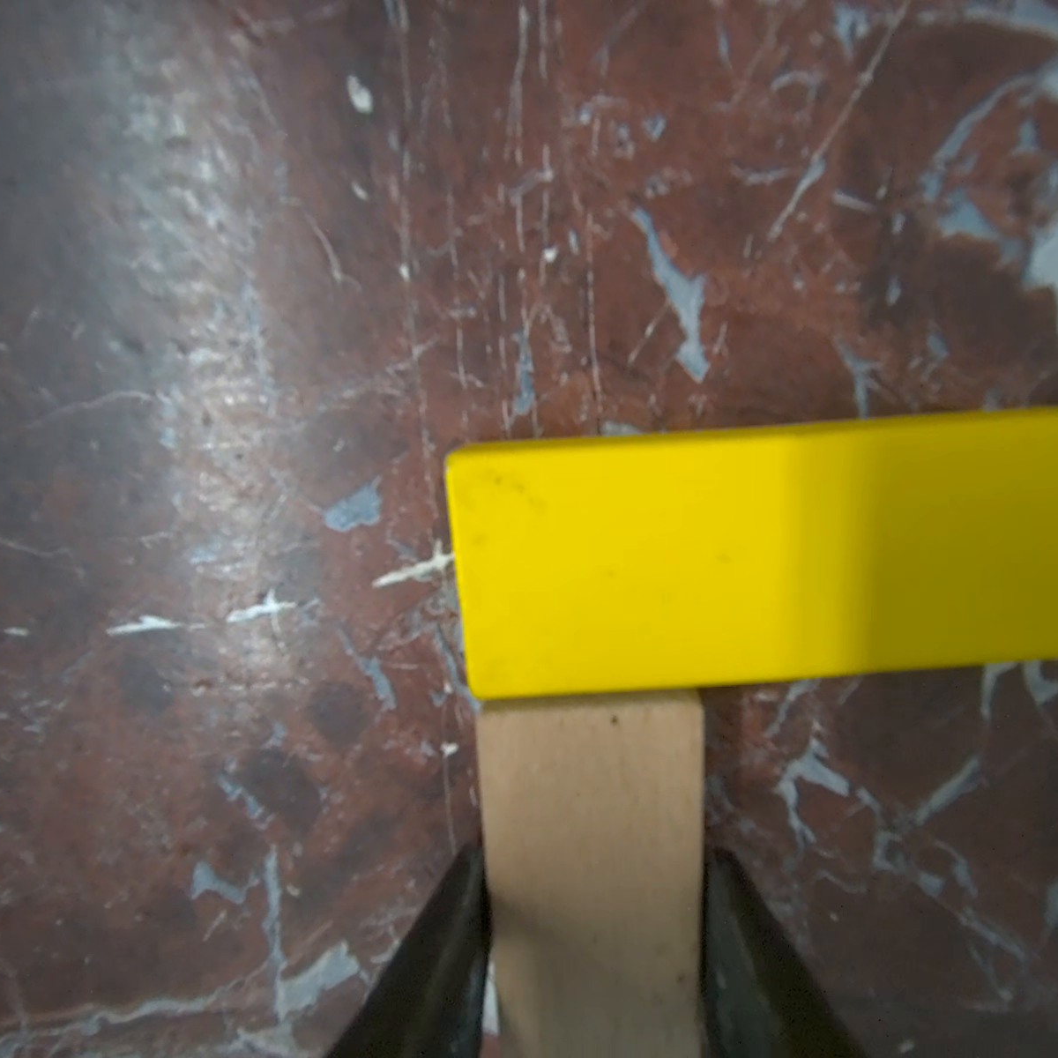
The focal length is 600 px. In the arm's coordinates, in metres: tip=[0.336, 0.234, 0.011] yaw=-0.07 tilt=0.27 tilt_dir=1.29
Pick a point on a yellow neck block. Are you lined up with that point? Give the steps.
Yellow neck block: at (817, 551)
Going straight down, the gripper lands at: (595, 870)
Offset right in the picture ≈ 0.026 m
Offset up in the picture ≈ 0.052 m
Picture right, in the arm's axes = (cos(yaw), sin(yaw)) = (cos(-0.07), sin(-0.07)) = (0.998, -0.070)
Picture up, in the arm's axes = (-sin(yaw), cos(yaw)) = (0.070, 0.998)
Move = offset right × picture right + offset up × picture up = 0.026 × (0.998, -0.070) + 0.052 × (0.070, 0.998) = (0.030, 0.050) m
Goal = tip + move = (0.336, 0.234) + (0.030, 0.050) = (0.366, 0.284) m
Length of the move = √(0.030² + 0.050²) = 0.058 m
Lined up (within 0.02 m)? 0.058 ≥ 0.02, so no
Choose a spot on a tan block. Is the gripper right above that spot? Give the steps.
Tan block: at (593, 778)
Going straight down, the gripper lands at: (595, 870)
Offset right in the picture ≈ -0.002 m
Offset up in the picture ≈ 0.022 m
Picture right, in the arm's axes = (cos(yaw), sin(yaw)) = (cos(-0.07), sin(-0.07)) = (0.998, -0.070)
Picture up, in the arm's axes = (-sin(yaw), cos(yaw)) = (0.070, 0.998)
Move = offset right × picture right + offset up × picture up = -0.002 × (0.998, -0.070) + 0.022 × (0.070, 0.998) = (0.000, 0.022) m
Goal = tip + move = (0.336, 0.234) + (0.000, 0.022) = (0.336, 0.256) m
Length of the move = √(0.000² + 0.022²) = 0.022 m
Lined up (within 0.02 m)? 0.022 ≥ 0.02, so no
